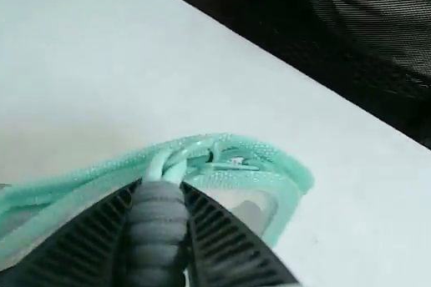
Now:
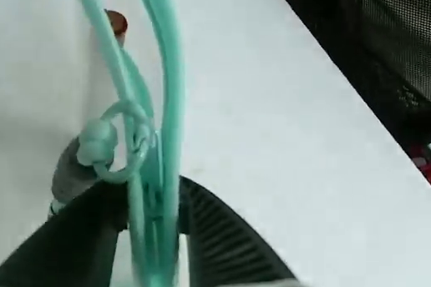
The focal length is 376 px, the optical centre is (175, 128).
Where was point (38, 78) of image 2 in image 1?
hidden
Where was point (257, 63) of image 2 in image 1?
[230, 116]
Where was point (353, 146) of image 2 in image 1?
[347, 163]
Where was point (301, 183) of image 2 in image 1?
[306, 215]
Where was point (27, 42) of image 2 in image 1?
[17, 169]
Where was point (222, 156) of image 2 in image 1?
hidden
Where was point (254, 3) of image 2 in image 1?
[211, 64]
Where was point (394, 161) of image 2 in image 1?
[393, 164]
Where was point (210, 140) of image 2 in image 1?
hidden
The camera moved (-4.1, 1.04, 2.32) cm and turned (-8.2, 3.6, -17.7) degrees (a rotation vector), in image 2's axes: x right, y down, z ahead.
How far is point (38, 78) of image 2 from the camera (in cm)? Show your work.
Match in image 1: hidden, so can't triangulate
Estimated depth ≈ 30.2 cm
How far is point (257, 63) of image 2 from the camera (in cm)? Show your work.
Match in image 1: (230, 116)
Lens distortion: small
Corrected for the turn = (230, 116) rotated by (8.2, -3.6, 17.7) degrees = (216, 77)
Parallax in x = 216 - 257 = -41 px
Pixels from centre = 216 - 175 = 41 px
Depth = (focal length · move right - pixels from centre · move ahead) / parallax = (376 · (-4.1) - 41 · 2.32) / (-41) = (-1541.6 - 95.12) / (-41) = -1636.72 / (-41) = 39.9 cm
